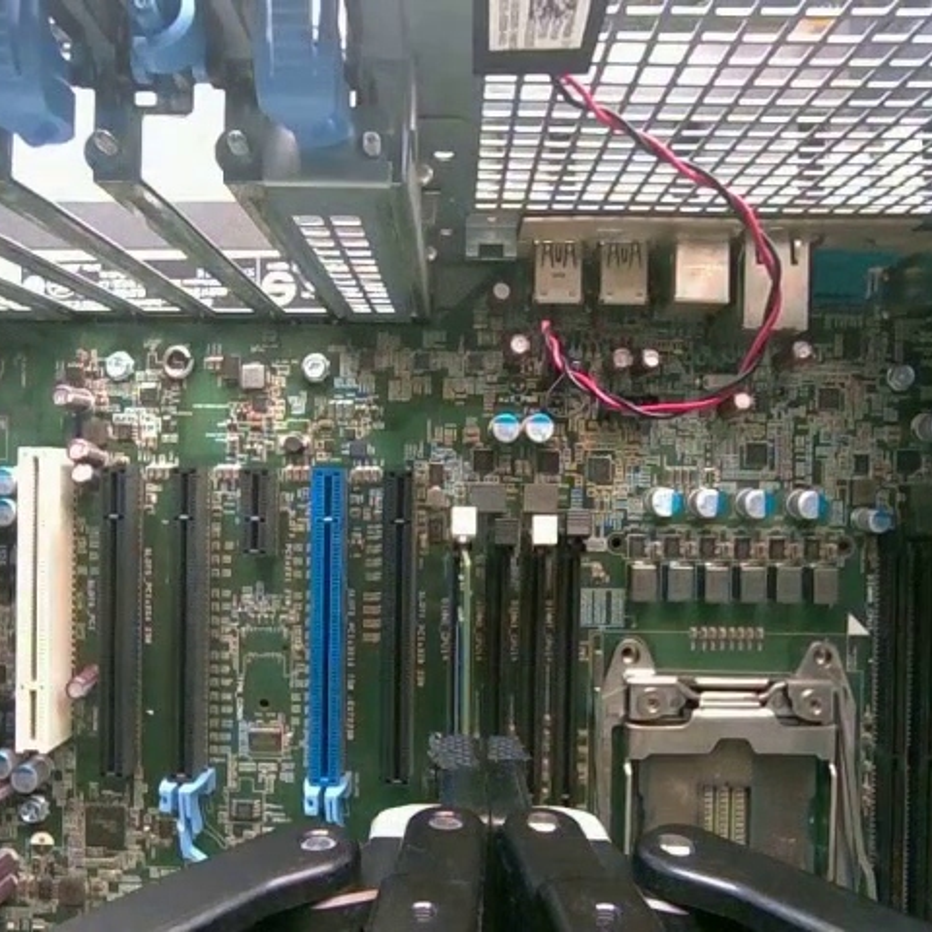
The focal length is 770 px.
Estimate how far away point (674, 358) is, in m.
0.22
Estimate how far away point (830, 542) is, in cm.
22.4
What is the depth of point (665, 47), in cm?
11.2
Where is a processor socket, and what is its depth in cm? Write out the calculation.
Position in the image: (734, 731)
Opposite edges: (597, 760), (858, 765)
Size in pixels = √((858 − 597)² + (765 − 760)²) = 261 px
Physical size ≈ 7.5 cm
Depth = focal length × physical size / size in pixels = 770 × 7.5 / 261 = 22.1 cm
